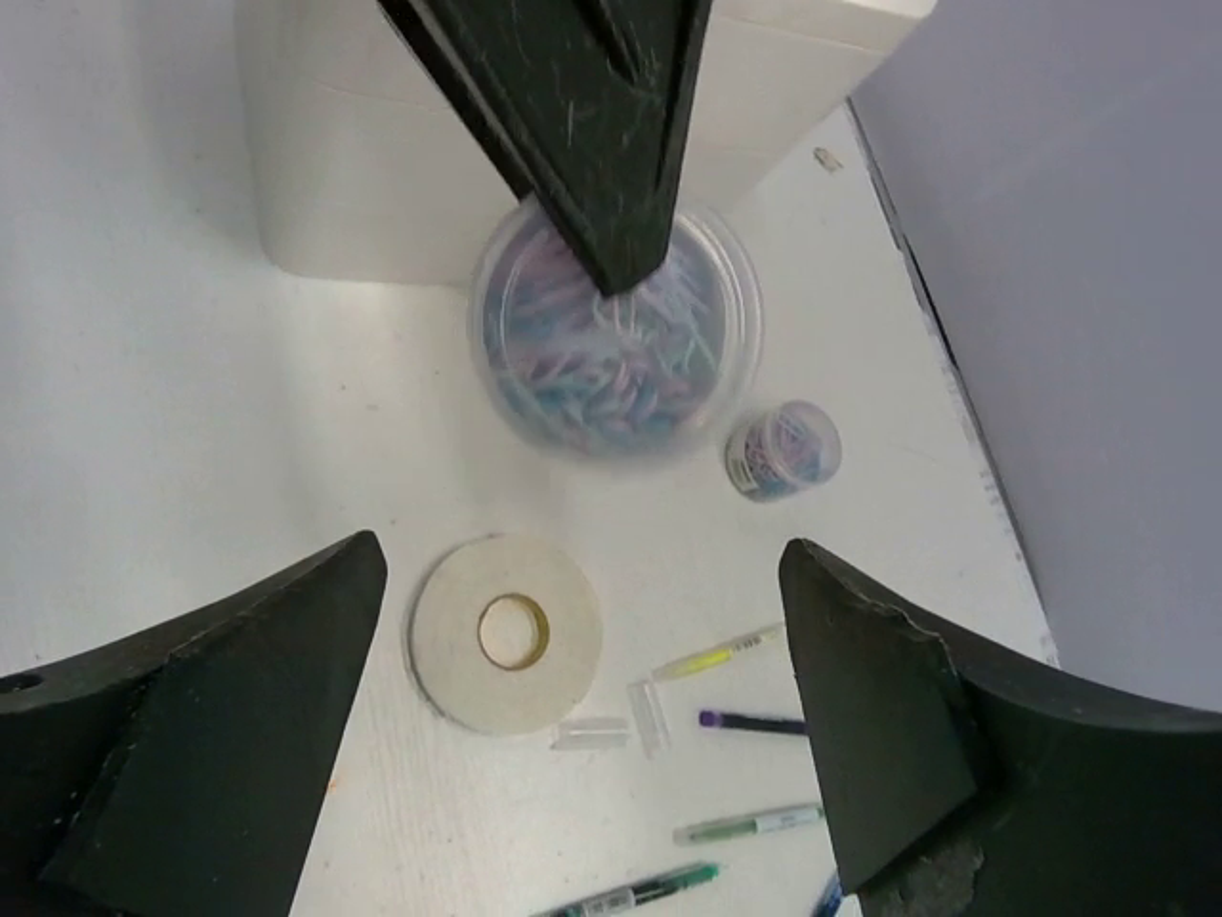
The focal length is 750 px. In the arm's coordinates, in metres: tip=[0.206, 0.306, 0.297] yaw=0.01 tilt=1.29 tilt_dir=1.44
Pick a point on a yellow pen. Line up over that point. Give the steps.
Yellow pen: at (718, 654)
Where the gripper would land: (355, 675)
Gap right in the image ~ 0.220 m
Gap up in the image ~ 0.024 m
Image right, in the arm's axes = (cos(yaw), sin(yaw)) = (cos(0.01), sin(0.01)) = (1.000, 0.010)
Image up, in the arm's axes = (-sin(yaw), cos(yaw)) = (-0.010, 1.000)
Move = gap right * image right + gap up * image up = 0.220 * (1.000, 0.010) + 0.024 * (-0.010, 1.000) = (0.220, 0.026) m
New position = tip + move = (0.206, 0.306) + (0.220, 0.026) = (0.426, 0.332) m
Distance to move = sqrt(0.220**2 + 0.026**2) = 0.222 m
Already lined up (within 0.02 m)? 0.222 >= 0.02, so no
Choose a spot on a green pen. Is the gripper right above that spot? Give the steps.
Green pen: at (680, 879)
Where the gripper would land: (355, 675)
Gap right in the image ~ 0.192 m
Gap up in the image ~ -0.104 m
Image right, in the arm's axes = (cos(yaw), sin(yaw)) = (cos(0.01), sin(0.01)) = (1.000, 0.010)
Image up, in the arm's axes = (-sin(yaw), cos(yaw)) = (-0.010, 1.000)
Move = gap right * image right + gap up * image up = 0.192 * (1.000, 0.010) + (-0.104) * (-0.010, 1.000) = (0.193, -0.102) m
New position = tip + move = (0.206, 0.306) + (0.193, -0.102) = (0.399, 0.204) m
Distance to move = sqrt(0.193**2 + (-0.102)**2) = 0.218 m
Lined up (within 0.02 m)? 0.218 >= 0.02, so no
